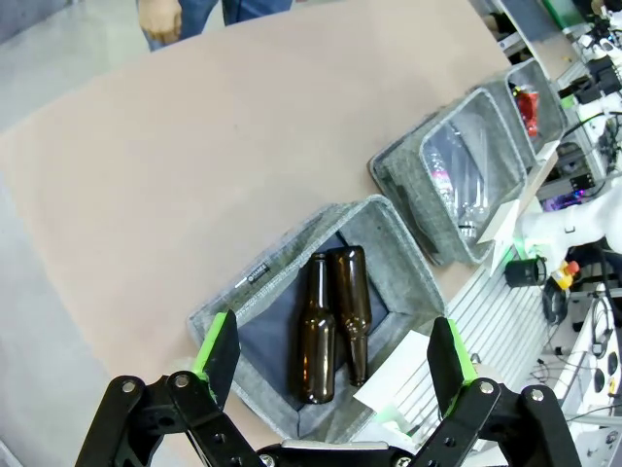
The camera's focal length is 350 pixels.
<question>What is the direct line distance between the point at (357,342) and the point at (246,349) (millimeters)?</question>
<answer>150</answer>
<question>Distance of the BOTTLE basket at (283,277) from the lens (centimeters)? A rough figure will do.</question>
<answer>37</answer>
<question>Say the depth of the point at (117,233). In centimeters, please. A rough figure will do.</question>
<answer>40</answer>
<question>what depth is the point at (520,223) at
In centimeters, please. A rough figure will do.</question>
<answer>95</answer>
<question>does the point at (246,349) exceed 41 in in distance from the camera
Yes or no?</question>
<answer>no</answer>
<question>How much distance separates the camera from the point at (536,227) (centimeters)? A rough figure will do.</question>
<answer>90</answer>
